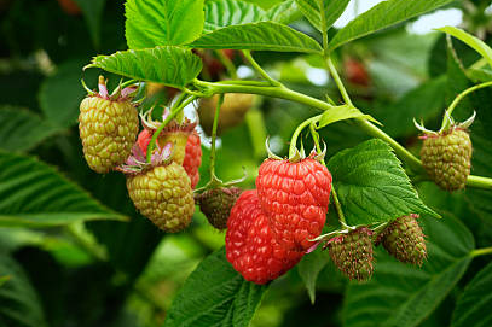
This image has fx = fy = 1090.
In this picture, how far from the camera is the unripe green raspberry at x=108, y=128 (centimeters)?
26.7 cm
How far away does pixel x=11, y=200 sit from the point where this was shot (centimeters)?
36.9 cm
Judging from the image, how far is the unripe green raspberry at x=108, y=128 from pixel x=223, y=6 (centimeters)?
6.5 cm
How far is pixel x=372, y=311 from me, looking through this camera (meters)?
0.363 m
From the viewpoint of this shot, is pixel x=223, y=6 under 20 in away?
yep
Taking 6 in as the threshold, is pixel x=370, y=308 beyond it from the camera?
yep
